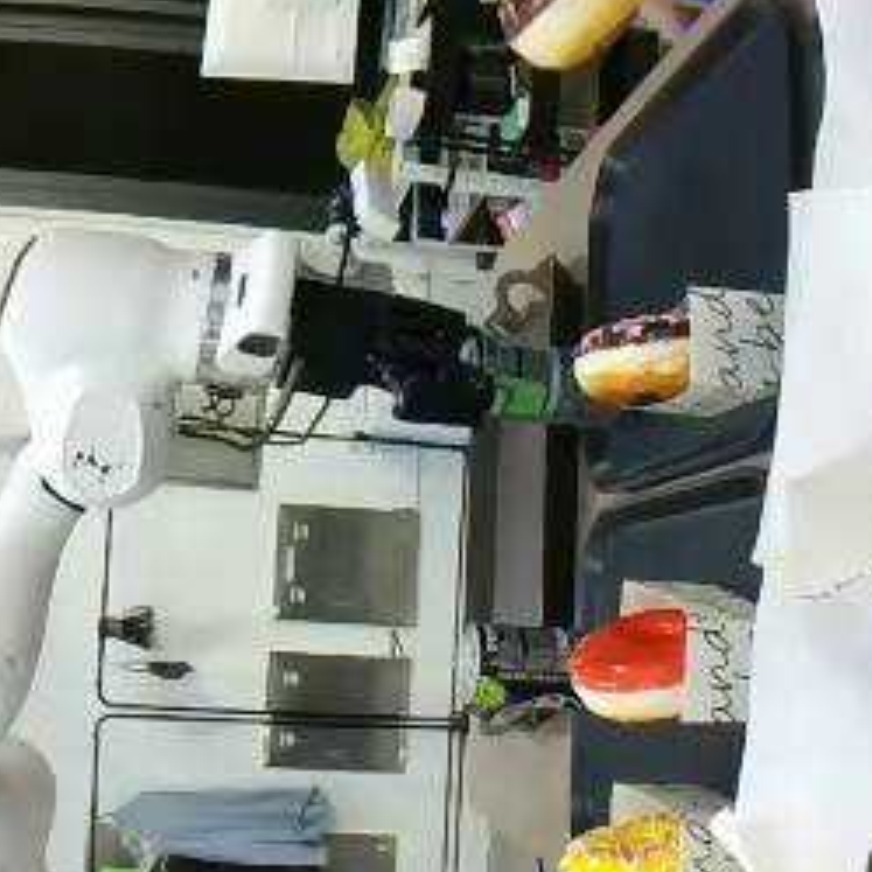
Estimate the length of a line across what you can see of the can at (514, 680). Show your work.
Physical size ≈ 8.5 cm
Endpoints: (514, 625), (514, 726)
Apparent size = 726 - 625 = 101 px
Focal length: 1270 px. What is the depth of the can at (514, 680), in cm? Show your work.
Depth = focal length × physical size / apparent size = 1270 × 8.5 / 101 = 106.9 cm
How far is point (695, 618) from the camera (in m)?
0.640
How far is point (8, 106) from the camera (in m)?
4.619
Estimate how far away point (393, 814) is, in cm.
460.1
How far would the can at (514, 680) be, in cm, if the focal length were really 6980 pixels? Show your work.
Depth = focal length × physical size / apparent size = 6980 × 8.5 / 101 = 587.4 cm
